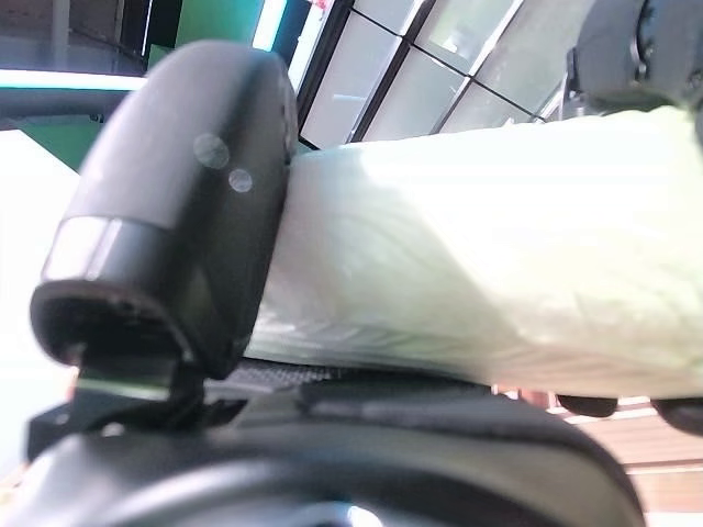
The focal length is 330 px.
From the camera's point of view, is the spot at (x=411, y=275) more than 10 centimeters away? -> no
